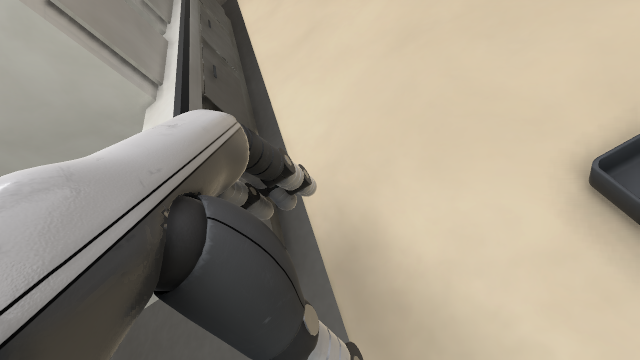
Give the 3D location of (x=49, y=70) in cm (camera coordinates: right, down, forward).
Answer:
(-113.9, -46.1, 129.4)

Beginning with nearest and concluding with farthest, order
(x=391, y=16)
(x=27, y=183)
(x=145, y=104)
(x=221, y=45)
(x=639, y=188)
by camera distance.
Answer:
(x=27, y=183) → (x=639, y=188) → (x=391, y=16) → (x=145, y=104) → (x=221, y=45)

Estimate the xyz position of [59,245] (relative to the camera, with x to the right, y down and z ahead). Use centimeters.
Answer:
(-5.7, 1.4, 6.7)

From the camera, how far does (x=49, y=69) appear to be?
129.2 cm

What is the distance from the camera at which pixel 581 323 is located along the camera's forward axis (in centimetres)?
24.9

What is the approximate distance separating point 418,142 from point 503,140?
0.328 ft

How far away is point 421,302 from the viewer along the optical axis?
320 millimetres

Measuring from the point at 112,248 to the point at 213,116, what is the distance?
0.09 metres

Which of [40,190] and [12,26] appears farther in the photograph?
[12,26]

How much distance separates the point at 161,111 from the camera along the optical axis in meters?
1.40

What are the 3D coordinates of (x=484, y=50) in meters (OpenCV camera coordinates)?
(0.233, -0.183, 0.435)

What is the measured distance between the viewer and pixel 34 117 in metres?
1.41

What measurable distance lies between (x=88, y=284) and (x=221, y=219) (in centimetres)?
4.0

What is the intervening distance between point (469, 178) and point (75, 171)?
365mm

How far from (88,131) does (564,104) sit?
1.85 m

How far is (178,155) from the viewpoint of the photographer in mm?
108

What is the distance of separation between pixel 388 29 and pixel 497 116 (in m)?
0.30

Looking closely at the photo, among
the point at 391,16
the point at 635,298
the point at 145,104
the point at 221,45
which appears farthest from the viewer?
the point at 221,45

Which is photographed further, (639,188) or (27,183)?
(639,188)

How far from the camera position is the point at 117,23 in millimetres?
1538

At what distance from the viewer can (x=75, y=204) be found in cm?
7.4

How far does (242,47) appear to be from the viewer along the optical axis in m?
3.17

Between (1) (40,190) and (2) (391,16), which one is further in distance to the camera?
(2) (391,16)
